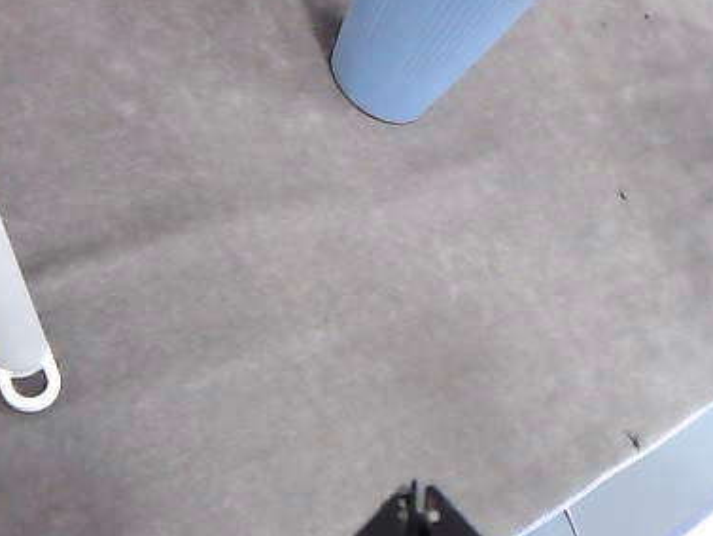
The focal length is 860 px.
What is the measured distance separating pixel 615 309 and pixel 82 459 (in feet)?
0.934

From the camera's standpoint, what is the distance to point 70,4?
0.402m

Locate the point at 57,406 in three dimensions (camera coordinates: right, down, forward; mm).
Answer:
(-104, 49, 305)

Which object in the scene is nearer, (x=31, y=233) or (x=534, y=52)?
(x=31, y=233)

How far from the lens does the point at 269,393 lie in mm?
343

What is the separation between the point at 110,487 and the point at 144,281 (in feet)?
0.277

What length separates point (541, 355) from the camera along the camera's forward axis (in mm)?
415

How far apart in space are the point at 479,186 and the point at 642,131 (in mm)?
158

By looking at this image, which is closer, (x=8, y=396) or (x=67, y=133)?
(x=8, y=396)

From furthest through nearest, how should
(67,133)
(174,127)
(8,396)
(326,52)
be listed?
(326,52)
(174,127)
(67,133)
(8,396)

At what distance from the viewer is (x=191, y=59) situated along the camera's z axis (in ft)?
1.367

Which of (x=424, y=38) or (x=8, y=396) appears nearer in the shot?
(x=8, y=396)

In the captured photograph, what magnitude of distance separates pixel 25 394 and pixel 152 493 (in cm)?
5.5

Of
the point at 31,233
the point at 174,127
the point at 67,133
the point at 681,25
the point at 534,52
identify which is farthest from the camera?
the point at 681,25

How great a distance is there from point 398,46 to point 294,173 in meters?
0.074

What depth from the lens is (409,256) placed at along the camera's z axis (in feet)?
1.350

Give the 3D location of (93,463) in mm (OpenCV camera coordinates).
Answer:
(-91, 68, 300)

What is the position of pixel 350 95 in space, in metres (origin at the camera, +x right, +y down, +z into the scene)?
(-0.002, -0.085, 0.437)

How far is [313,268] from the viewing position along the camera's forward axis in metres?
0.383

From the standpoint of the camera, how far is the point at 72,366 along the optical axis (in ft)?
1.035

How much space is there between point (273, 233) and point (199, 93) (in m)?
0.076

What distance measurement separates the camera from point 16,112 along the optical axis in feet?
1.186

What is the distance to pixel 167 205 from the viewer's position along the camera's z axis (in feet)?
1.208
